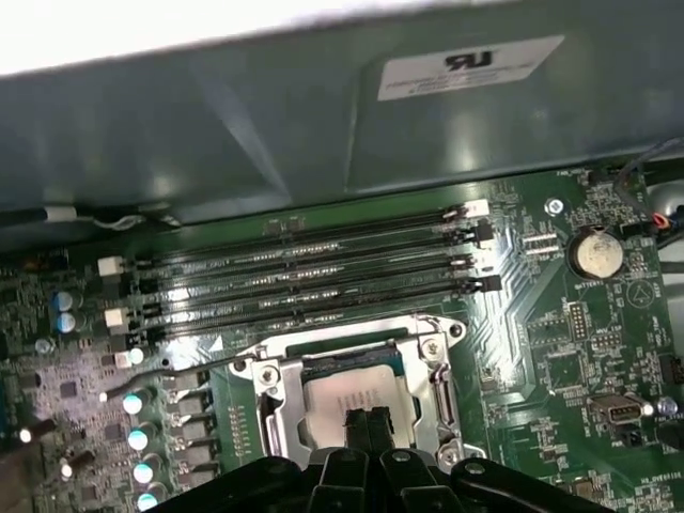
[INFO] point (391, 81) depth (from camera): 7.7 centimetres
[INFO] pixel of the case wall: (321, 118)
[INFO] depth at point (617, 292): 18.6 centimetres
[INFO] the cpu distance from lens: 17.4 centimetres
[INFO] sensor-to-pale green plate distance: can't see any pale green plate
